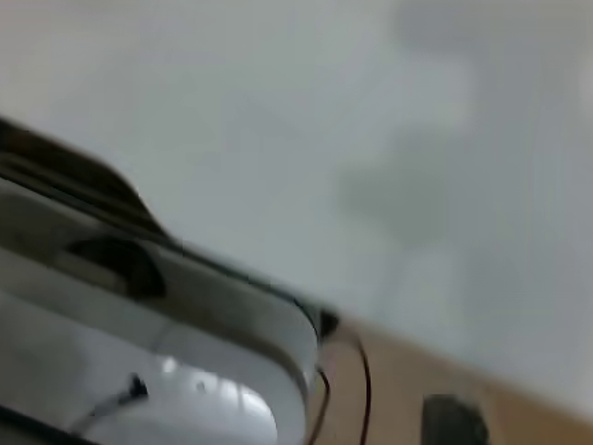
Query: Would the surface at [444, 26] be farther from the viewpoint than the surface at [382, 412]? (yes/no)
Result: no
Query: Along the viewing direction, how far away is the surface at [437, 118]? Say it as you would aloud.
Result: forty-two centimetres
Query: Could you check which is nearer to the camera, the surface at [196, 77] or the surface at [30, 208]?
Result: the surface at [196, 77]
